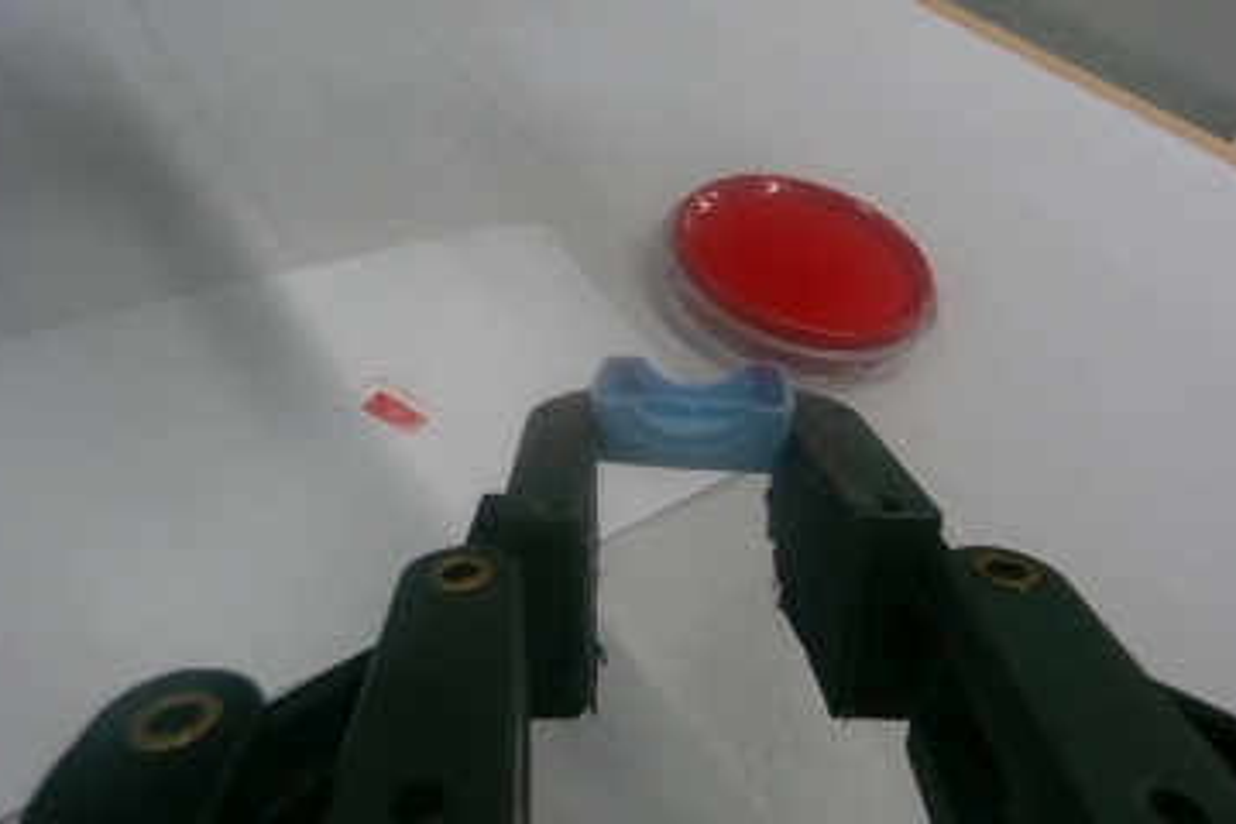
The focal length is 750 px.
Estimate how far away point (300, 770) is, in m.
0.062
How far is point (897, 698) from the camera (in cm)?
7.5
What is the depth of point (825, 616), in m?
0.079
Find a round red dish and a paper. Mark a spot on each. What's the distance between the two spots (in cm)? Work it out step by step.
Round red dish: at (805, 283), depth ≈ 20.3 cm
Paper: at (218, 451), depth ≈ 15.4 cm
Difference in the image plane ≈ 14.0 cm
Depth difference = 20.3 − 15.4 = 4.9 cm
Straight-line distance = √(difference in the image plane² + depth difference²) = √(14.0² + 4.9²) = 14.8 cm
